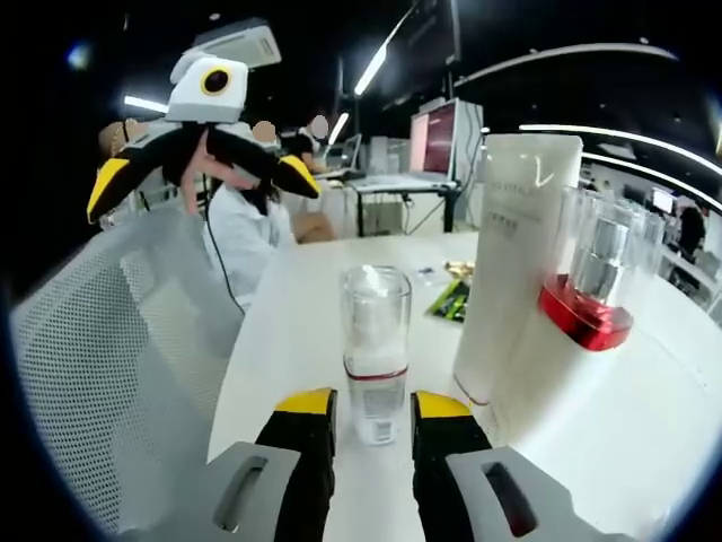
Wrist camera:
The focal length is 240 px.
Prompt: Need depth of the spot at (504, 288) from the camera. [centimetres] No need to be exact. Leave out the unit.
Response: 10

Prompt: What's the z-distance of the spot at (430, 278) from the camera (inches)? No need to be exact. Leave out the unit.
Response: 14

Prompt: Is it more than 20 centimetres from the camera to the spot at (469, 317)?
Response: No

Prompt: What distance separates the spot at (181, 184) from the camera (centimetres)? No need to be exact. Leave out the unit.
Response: 17

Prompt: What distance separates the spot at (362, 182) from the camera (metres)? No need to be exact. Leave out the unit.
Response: 0.67

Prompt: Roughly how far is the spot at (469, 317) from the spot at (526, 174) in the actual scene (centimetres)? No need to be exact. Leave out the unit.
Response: 9

